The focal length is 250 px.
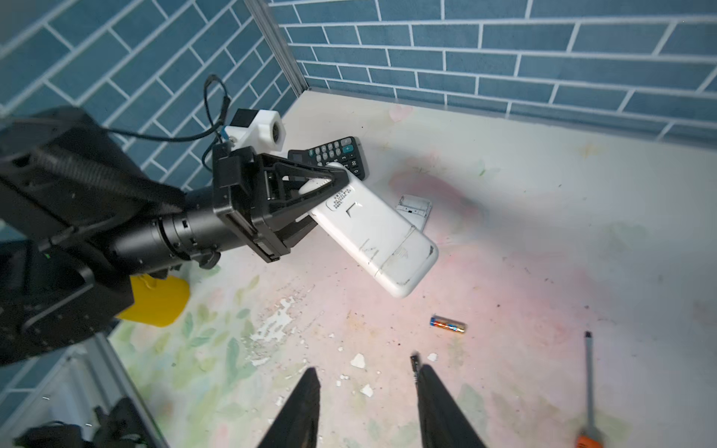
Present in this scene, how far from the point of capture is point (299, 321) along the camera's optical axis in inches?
15.93

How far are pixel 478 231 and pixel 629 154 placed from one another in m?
0.24

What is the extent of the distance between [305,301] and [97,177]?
30.8cm

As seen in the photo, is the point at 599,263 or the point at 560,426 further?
the point at 599,263

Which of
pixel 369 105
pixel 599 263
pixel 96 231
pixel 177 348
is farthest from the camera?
pixel 369 105

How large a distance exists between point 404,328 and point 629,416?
240 mm

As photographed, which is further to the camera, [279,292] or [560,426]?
[279,292]

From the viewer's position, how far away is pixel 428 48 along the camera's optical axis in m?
0.47

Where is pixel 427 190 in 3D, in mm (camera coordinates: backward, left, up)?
(-442, -109, 73)

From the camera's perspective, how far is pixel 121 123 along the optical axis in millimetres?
470

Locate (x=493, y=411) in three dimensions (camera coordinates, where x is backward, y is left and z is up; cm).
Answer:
(-28.7, -14.6, -18.8)

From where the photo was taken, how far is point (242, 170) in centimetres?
18.6

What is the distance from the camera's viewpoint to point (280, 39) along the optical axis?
0.64 meters

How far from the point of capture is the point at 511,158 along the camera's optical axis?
0.42m

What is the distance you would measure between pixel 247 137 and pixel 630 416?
0.46m

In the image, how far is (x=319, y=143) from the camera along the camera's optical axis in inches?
22.92

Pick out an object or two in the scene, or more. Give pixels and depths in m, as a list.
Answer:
- floral table [543, 233]: 0.355 m
- orange-and-blue battery [447, 325]: 0.333 m
- black calculator [337, 153]: 0.519 m

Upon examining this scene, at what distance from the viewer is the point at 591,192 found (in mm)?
361
